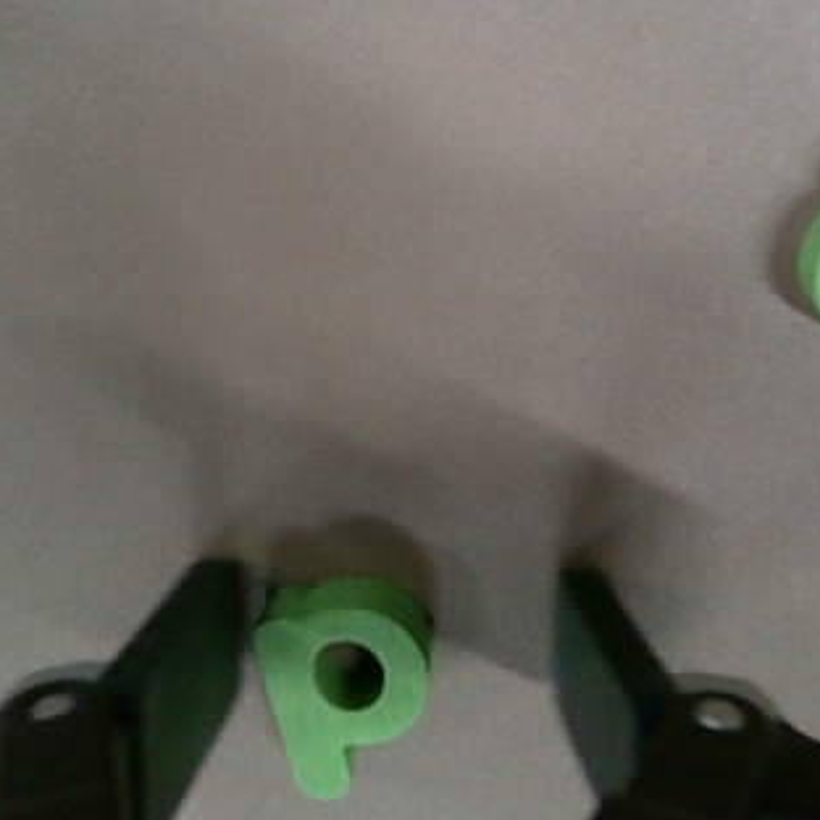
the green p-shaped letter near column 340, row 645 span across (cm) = 2.3
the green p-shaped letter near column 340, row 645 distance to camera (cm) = 15.2
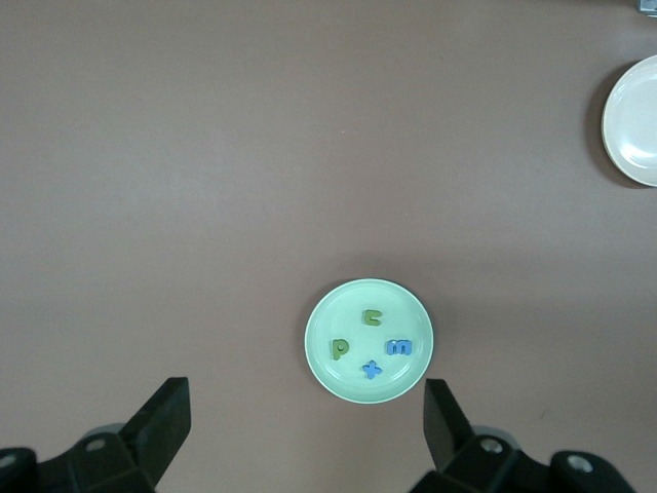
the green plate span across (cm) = 19.9
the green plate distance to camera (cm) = 63.4
